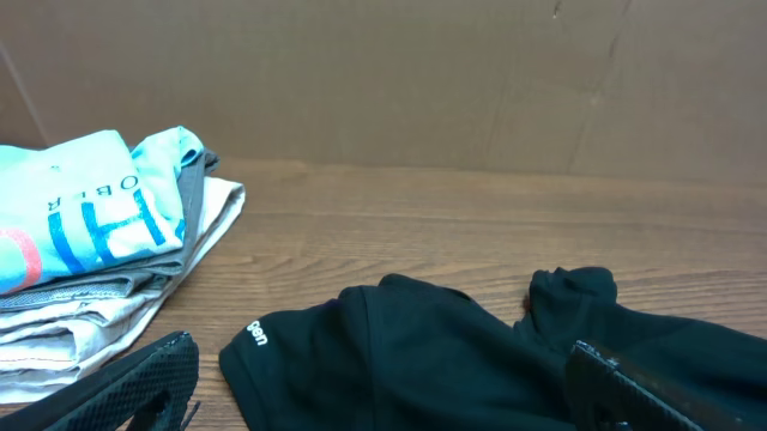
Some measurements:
**vertical offset, wrist-cam image, gripper line to the black cloth at (396, 358)
Options: down by 9.1 centimetres | up by 9.1 centimetres**
down by 9.1 centimetres

**Tell me whether the white logo at (254, 327) is left or right of the end effector.
Options: right | left**
left

**For alignment with the black cloth at (396, 358), what lateral step should the arm take?**
right by 0.7 centimetres

**What's the approach-axis offset to the black cloth at (396, 358) from the fingertips?
Options: 8.6 centimetres | 5.5 centimetres | 3.5 centimetres | 2.3 centimetres**
8.6 centimetres

